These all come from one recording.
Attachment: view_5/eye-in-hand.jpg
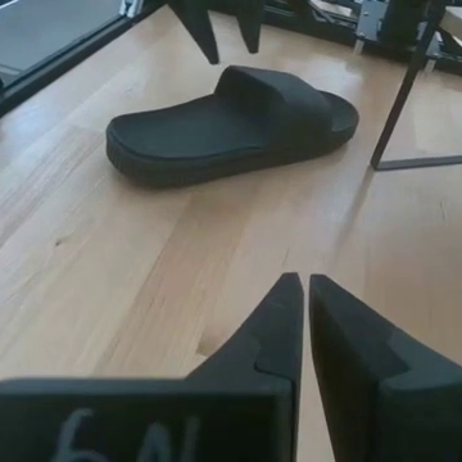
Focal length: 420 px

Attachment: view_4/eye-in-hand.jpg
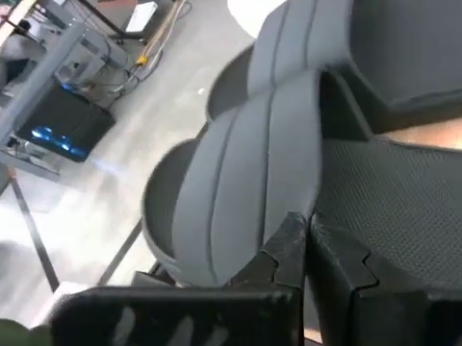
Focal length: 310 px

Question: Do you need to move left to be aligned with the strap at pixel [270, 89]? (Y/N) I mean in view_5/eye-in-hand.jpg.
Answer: Y

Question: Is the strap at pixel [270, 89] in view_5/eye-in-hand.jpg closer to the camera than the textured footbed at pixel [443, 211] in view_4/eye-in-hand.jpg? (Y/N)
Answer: N

